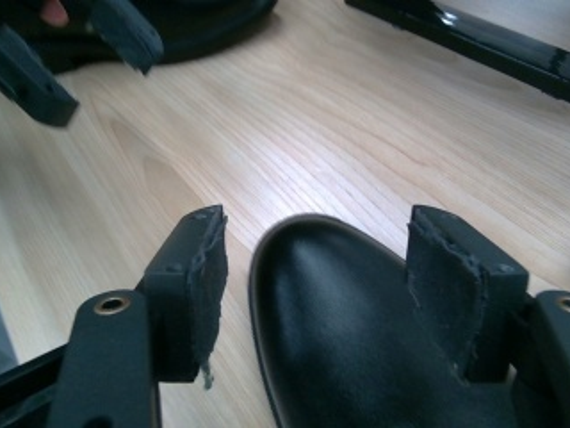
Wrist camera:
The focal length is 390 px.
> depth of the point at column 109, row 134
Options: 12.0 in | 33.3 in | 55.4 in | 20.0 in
12.0 in
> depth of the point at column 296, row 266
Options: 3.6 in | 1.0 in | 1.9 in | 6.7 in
6.7 in
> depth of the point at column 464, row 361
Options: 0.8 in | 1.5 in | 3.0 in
3.0 in
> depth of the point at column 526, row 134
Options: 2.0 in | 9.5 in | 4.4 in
9.5 in
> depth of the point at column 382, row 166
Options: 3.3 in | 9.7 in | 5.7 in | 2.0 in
9.7 in
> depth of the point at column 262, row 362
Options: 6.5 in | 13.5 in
6.5 in
